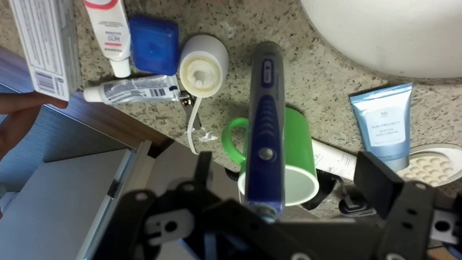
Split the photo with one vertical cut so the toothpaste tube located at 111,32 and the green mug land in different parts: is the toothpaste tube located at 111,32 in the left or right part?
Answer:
left
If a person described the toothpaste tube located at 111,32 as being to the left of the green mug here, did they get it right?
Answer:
yes
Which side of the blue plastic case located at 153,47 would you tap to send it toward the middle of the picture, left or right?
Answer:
left
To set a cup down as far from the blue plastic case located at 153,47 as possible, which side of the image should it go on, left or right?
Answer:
right
